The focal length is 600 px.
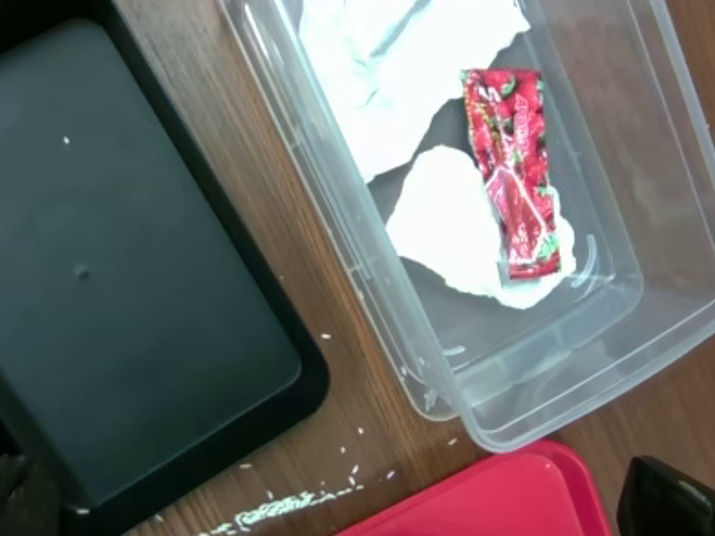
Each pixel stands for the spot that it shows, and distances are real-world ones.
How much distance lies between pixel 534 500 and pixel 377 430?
129 mm

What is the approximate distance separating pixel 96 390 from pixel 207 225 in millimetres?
117

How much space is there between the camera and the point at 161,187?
0.347 m

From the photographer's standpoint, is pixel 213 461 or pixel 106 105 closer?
pixel 106 105

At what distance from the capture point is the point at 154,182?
346 mm

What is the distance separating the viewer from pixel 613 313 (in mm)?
413

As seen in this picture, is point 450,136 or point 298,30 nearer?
point 298,30

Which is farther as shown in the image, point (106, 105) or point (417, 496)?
point (417, 496)

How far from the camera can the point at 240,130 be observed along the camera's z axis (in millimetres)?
358

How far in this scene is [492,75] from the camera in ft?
1.257

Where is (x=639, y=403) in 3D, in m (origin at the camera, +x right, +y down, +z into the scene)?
(0.208, 0.100, 0.443)

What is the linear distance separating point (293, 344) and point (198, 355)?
0.058 m

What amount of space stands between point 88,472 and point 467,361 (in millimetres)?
247

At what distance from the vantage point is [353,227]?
0.371 metres

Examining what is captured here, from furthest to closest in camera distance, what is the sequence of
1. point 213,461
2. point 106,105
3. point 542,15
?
point 542,15 → point 213,461 → point 106,105

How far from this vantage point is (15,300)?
33.1 centimetres

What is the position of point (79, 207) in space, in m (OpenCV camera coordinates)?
(-0.160, -0.035, 0.336)

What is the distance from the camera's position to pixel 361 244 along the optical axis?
1.222ft

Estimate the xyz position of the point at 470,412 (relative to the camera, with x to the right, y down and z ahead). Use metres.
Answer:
(0.056, 0.072, 0.297)

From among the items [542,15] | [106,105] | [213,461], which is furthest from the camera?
[542,15]

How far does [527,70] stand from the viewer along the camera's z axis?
397 millimetres

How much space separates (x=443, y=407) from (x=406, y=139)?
0.176m

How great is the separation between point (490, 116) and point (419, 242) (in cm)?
9.3
